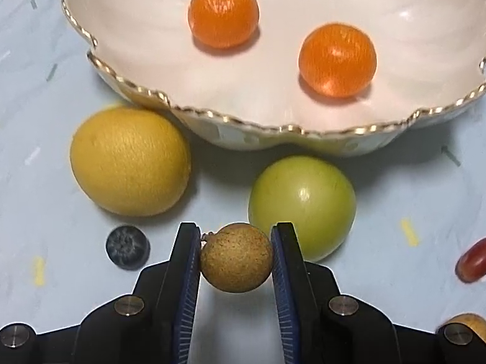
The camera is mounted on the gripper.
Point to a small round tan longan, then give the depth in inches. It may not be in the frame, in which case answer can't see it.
(236, 257), 4.1 in
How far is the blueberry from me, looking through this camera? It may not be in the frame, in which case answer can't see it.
6.8 in
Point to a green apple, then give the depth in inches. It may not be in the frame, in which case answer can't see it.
(301, 198), 5.9 in
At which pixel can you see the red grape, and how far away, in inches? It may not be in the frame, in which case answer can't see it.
(480, 259), 6.1 in
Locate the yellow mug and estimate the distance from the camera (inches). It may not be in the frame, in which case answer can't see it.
can't see it
